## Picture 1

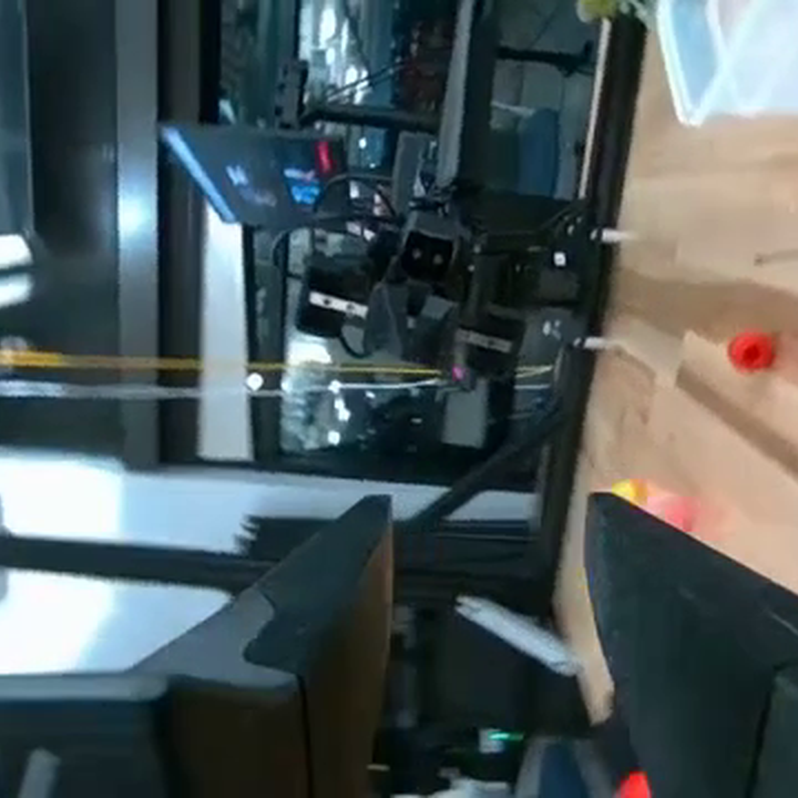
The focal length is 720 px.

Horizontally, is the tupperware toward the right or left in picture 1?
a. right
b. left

a

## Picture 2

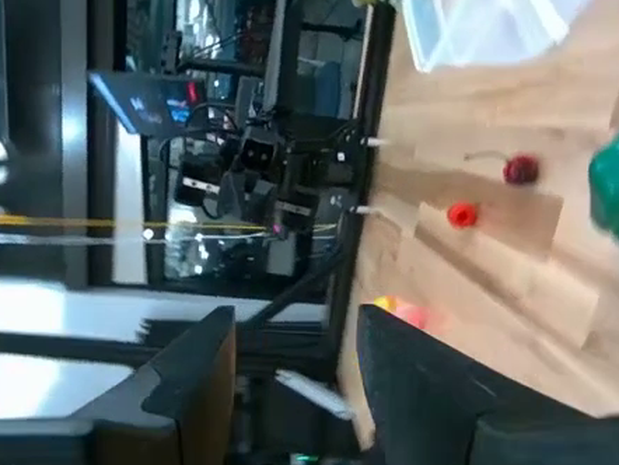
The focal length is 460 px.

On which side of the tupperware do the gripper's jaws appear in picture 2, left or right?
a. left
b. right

a

